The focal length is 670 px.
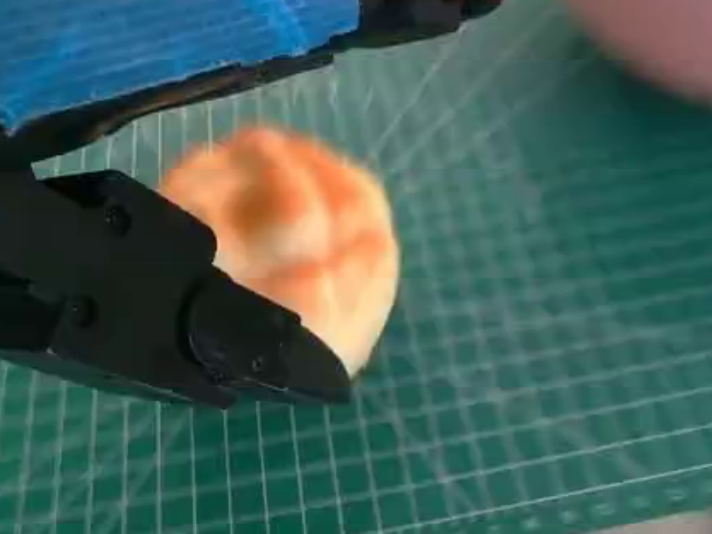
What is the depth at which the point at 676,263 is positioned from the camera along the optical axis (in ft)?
0.65

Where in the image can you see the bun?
[289,236]

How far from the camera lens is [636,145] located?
0.716 ft

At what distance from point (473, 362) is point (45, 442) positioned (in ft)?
0.40

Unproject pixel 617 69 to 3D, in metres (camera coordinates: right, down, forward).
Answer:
(0.094, -0.072, 0.235)

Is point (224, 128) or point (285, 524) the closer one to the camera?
point (285, 524)

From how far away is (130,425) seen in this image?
0.625ft

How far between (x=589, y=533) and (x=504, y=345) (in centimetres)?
5.2

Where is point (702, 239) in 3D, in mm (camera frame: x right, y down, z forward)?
(106, -8, 200)

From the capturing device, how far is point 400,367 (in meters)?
0.19

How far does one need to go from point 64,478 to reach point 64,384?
0.089ft

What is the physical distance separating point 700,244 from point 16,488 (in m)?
0.21

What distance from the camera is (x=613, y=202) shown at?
20.9cm

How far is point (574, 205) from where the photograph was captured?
210 mm

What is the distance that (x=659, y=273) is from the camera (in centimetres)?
19.6

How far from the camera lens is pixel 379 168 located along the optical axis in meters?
0.22
